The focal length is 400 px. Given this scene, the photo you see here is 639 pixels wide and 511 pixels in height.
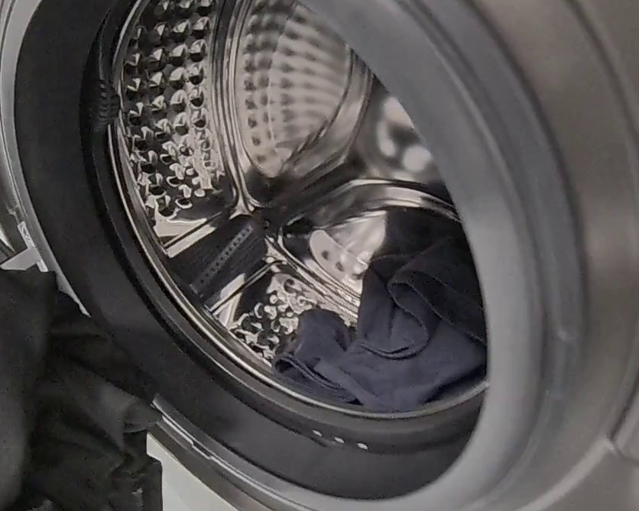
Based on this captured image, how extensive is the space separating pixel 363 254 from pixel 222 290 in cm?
17.5

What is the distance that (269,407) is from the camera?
298 millimetres

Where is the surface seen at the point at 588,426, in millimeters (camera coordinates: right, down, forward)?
(74, 44, 88)

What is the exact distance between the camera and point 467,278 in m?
0.28

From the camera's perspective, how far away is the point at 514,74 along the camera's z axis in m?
0.07

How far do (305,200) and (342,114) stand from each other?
0.431 feet

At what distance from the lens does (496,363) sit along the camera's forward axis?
0.319 ft

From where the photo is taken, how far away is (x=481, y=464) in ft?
0.38

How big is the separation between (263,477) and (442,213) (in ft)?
0.95

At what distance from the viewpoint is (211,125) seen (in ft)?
1.61

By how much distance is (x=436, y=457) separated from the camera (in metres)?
0.19

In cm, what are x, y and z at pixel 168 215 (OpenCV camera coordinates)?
(-17.9, -5.2, 46.0)

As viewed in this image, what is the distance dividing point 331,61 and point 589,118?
0.37 metres

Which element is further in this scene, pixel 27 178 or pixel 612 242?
pixel 27 178

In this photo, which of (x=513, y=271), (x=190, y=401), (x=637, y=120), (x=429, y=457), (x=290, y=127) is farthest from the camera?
(x=290, y=127)

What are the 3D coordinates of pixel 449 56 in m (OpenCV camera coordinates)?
(0.024, -0.038, 0.071)

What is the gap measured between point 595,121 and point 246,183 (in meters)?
0.51

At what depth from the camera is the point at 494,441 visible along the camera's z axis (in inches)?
4.25

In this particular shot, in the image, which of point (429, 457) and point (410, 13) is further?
point (429, 457)

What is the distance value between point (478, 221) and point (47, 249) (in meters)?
0.28

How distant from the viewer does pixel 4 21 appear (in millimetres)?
156

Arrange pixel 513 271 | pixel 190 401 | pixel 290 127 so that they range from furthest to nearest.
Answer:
pixel 290 127 → pixel 190 401 → pixel 513 271

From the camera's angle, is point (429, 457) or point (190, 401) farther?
point (190, 401)
